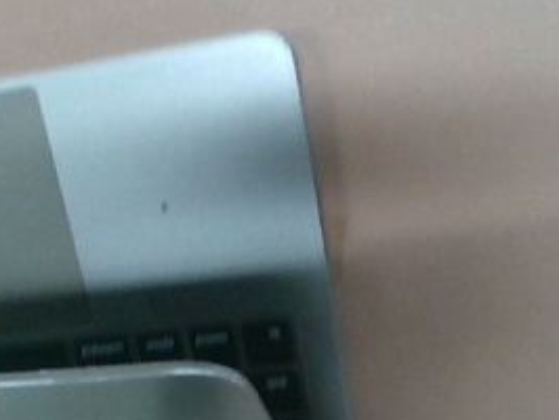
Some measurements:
depth excess of point x=154, y=183 over point x=213, y=374 - 0.100 meters.
depth of point x=383, y=301 - 0.272 meters.
point x=97, y=66 distance from viewpoint - 0.258 meters.
point x=228, y=328 depth (from camera) - 0.274 meters.
point x=135, y=267 z distance from camera - 0.273 meters.
point x=30, y=261 distance from lens - 0.278 meters.
range point x=383, y=301 to point x=135, y=267 - 0.084 meters.
